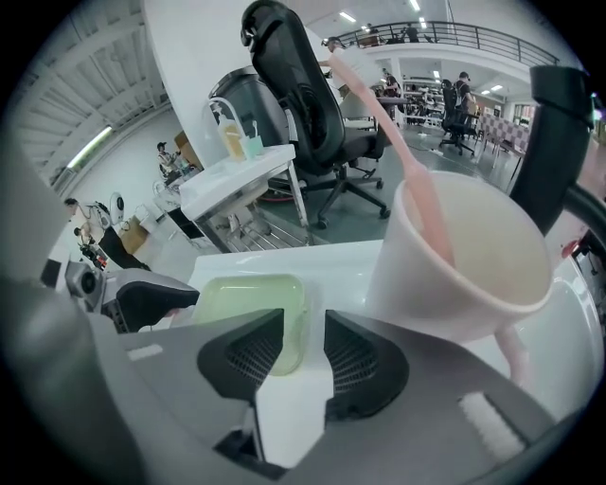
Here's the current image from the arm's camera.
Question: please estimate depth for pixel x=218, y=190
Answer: Around 38.3 cm

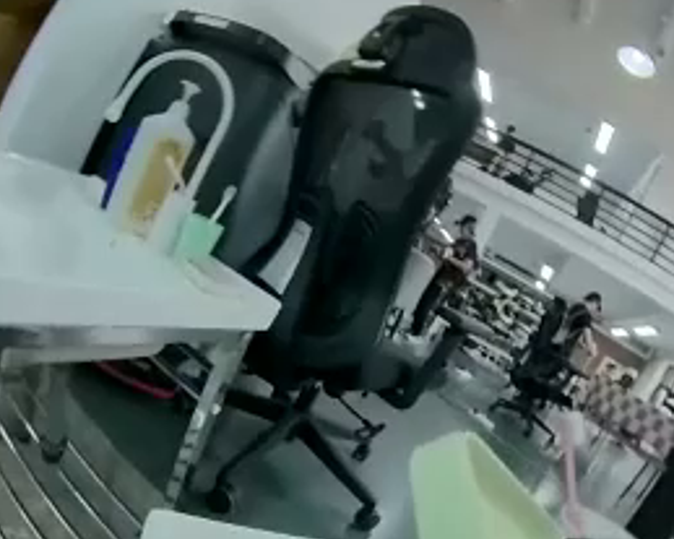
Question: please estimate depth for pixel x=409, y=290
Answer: Around 175.4 cm

